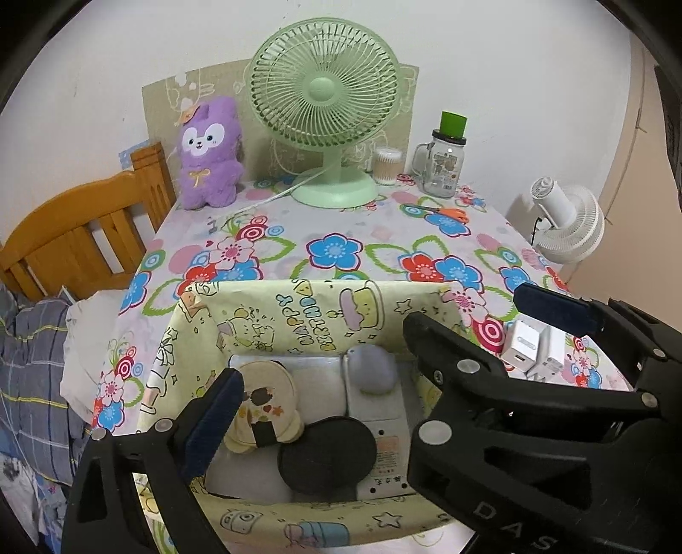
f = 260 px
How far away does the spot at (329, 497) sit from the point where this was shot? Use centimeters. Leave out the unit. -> 14.1
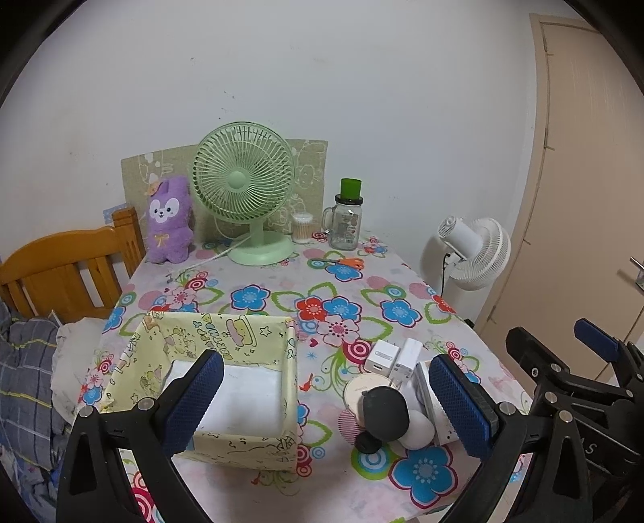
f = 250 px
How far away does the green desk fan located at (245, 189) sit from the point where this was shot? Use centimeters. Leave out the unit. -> 43.0
